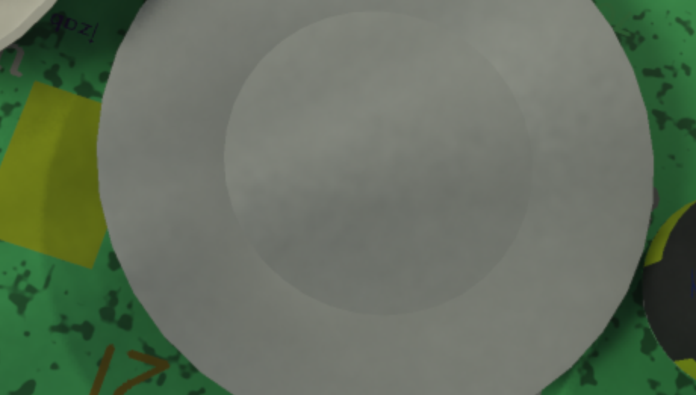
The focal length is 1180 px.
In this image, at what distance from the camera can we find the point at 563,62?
0.432m

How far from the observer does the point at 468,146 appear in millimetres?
428

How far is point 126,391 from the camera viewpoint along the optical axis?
0.400 metres

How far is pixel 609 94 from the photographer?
429 mm

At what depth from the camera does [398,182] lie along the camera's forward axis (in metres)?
0.422

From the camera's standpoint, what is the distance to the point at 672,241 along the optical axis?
1.329 ft

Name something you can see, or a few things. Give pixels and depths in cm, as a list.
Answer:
- plate (375, 164): 42.3 cm

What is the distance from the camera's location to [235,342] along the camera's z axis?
0.395 metres

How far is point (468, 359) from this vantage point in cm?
40.5
